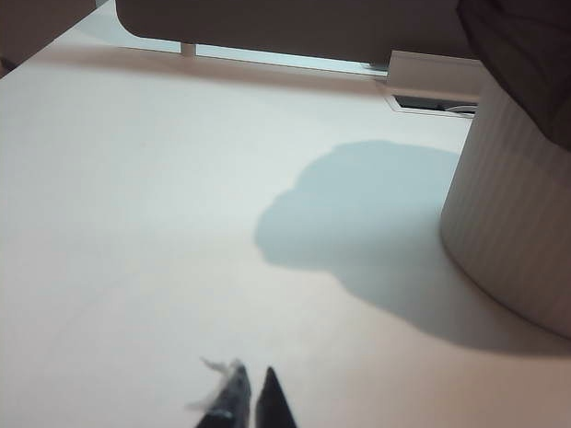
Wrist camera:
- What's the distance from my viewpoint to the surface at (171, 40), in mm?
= 662
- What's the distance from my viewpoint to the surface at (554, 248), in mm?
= 252
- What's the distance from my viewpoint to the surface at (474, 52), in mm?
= 218
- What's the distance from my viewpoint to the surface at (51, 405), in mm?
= 209
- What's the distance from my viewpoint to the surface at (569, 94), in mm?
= 199
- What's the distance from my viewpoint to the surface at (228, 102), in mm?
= 554
